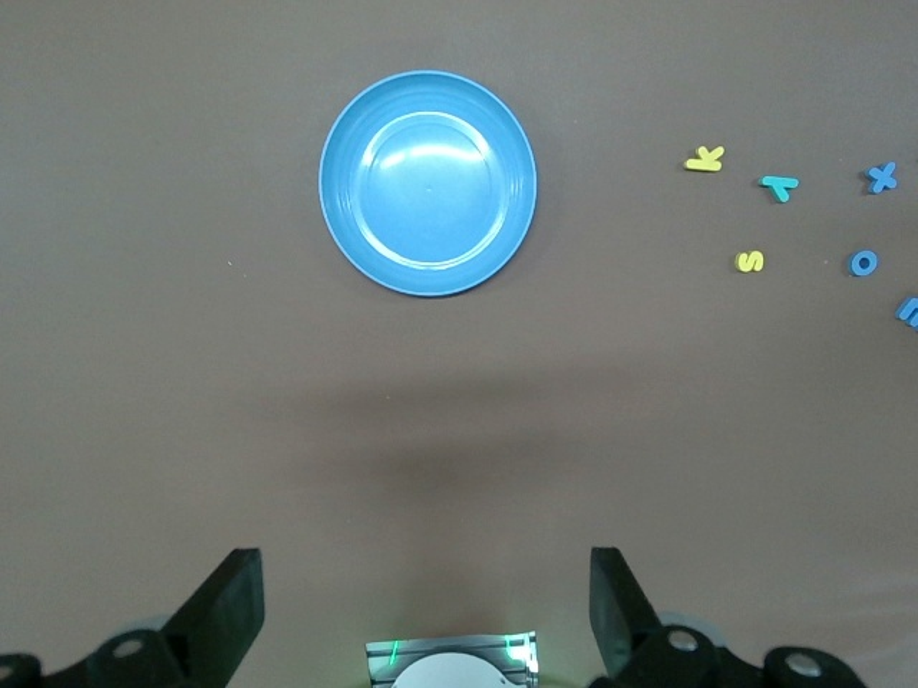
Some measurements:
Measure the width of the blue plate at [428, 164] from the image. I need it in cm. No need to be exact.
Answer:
20
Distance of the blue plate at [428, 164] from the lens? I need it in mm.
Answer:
513
